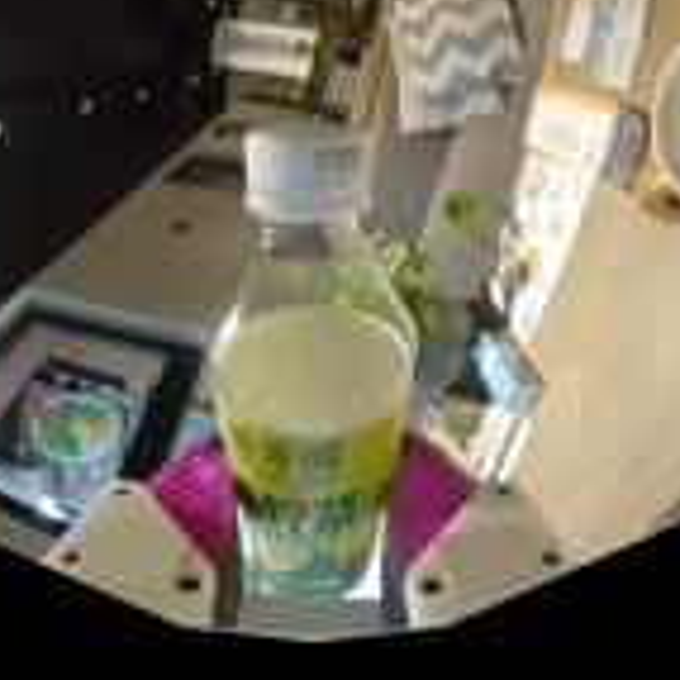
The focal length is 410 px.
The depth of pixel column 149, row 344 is 6.1 feet.
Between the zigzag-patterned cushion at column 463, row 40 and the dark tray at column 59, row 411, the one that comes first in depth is the zigzag-patterned cushion.
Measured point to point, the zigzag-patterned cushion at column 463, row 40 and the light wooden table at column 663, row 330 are 3.4 feet apart.
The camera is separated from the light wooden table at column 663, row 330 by 0.9 feet.
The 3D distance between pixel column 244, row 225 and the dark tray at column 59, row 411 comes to 6.6 feet.
